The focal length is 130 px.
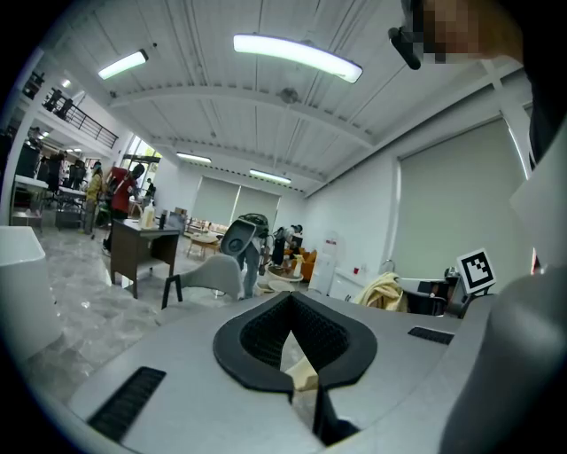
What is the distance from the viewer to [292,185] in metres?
4.750

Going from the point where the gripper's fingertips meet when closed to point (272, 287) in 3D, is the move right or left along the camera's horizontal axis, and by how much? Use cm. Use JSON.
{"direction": "left", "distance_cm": 23.0}

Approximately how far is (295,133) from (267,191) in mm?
2640

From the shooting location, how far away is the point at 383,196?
1712 millimetres

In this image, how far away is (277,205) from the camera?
474.6cm

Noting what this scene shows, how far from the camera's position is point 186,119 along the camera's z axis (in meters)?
2.031

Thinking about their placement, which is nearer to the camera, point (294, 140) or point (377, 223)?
point (377, 223)

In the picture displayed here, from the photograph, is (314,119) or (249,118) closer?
(314,119)

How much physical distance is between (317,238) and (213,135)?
3.708m

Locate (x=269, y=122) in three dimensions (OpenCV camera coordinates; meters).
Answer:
(-0.309, -1.878, 2.065)

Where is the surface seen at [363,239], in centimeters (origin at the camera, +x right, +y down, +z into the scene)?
(119.4, 20.8, 192.0)

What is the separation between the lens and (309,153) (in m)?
2.769

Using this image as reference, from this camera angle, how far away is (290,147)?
271.7cm

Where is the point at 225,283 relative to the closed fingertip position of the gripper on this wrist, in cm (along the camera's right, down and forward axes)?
(-45.5, 36.1, 77.6)

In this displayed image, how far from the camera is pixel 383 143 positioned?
5.218ft

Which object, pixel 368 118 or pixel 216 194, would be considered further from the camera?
pixel 216 194

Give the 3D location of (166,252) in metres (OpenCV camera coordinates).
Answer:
(-1.785, 0.381, 1.574)

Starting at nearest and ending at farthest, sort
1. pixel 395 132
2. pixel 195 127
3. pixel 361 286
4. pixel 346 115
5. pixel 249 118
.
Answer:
1. pixel 361 286
2. pixel 395 132
3. pixel 346 115
4. pixel 249 118
5. pixel 195 127

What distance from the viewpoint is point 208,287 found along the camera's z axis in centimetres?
89.8

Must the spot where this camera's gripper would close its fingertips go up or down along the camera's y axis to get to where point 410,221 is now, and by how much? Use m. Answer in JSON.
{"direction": "up", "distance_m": 0.120}

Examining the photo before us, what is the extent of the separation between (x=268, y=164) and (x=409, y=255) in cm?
348.8

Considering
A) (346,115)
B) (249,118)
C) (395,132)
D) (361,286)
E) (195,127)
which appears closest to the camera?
(361,286)

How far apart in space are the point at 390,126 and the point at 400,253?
1801mm

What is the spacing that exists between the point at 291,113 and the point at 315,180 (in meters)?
2.156

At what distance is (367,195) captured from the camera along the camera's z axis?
206.4 cm

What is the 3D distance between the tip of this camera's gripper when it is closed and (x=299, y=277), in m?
2.060

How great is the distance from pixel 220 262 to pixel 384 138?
258.6cm
